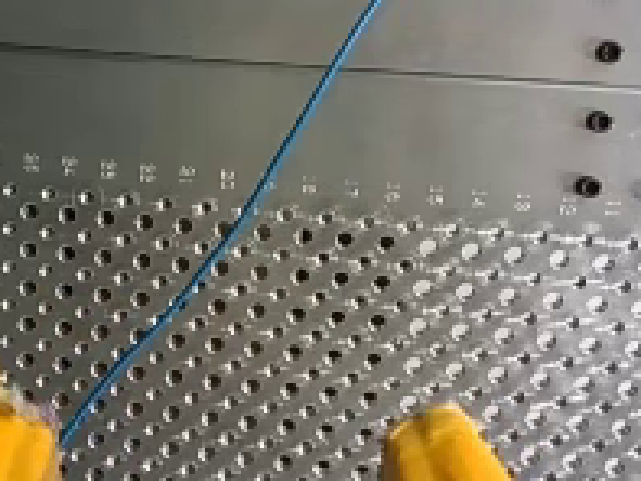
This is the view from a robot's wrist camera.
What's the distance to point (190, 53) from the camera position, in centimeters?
Approximately 46.7 cm
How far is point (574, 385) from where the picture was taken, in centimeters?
Approximately 48.8 cm
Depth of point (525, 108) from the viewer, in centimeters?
Approximately 46.5 cm
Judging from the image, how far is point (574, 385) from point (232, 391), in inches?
Approximately 6.6 in
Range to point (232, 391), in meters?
Approximately 0.496 m
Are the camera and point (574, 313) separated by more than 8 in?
Yep
